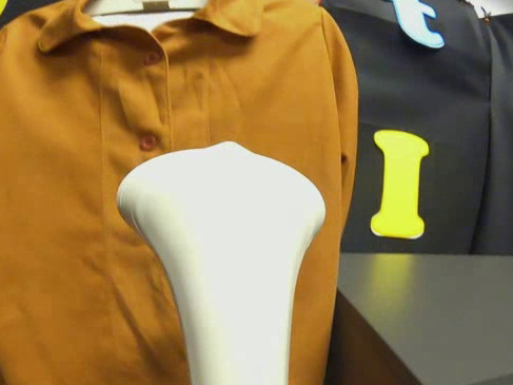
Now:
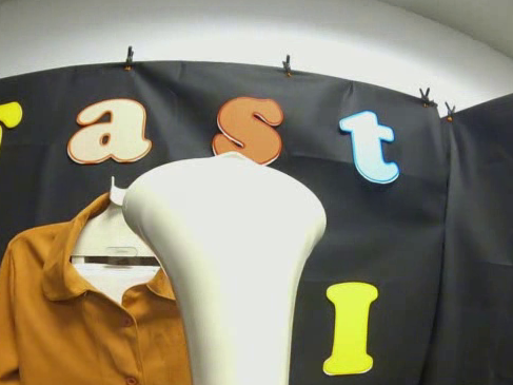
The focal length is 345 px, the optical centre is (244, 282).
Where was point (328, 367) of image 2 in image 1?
[376, 225]
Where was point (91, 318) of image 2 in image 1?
[101, 70]
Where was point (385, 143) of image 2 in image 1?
[427, 17]
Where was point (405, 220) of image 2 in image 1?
[451, 87]
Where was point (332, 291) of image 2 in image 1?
[380, 137]
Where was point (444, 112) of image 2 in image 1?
[480, 13]
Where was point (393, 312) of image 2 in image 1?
[444, 174]
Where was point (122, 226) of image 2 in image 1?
out of view
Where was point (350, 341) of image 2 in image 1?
[400, 198]
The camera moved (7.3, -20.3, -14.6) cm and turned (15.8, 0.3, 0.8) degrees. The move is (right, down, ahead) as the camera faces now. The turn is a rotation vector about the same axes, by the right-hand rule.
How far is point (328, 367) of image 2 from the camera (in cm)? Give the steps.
In image 1: (376, 225)
Lens distortion: too large to triangulate
Depth by eye ≈ 95.9 cm
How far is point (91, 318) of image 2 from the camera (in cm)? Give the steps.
In image 1: (101, 70)
Lens distortion: too large to triangulate
Depth by eye ≈ 43.4 cm
